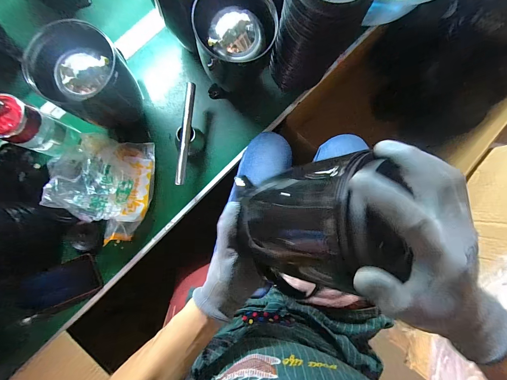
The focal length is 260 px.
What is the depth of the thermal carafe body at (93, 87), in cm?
46.6
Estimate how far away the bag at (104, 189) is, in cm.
47.4
